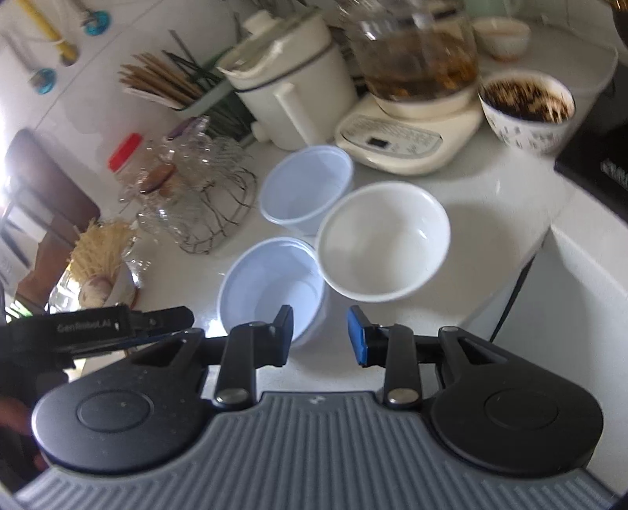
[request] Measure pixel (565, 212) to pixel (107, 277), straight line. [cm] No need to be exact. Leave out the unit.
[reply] 62
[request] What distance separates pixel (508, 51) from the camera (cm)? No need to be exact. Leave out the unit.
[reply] 34
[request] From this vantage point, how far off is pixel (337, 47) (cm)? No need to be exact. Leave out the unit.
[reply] 35
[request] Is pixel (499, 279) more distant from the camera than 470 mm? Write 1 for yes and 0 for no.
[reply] 0
